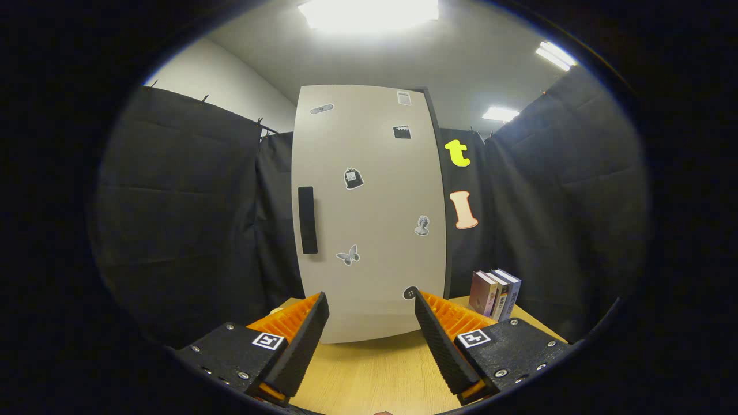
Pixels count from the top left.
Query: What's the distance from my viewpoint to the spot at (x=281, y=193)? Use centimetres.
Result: ~107.8 centimetres
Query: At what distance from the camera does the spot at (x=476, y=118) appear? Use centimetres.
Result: ~293.2 centimetres
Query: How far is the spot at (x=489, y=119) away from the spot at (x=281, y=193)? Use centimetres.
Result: ~403.6 centimetres
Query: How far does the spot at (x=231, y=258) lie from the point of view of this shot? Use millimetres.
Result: ~794 millimetres
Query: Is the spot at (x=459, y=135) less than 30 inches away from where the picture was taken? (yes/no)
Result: no
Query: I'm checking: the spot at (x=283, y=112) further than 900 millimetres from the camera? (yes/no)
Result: yes
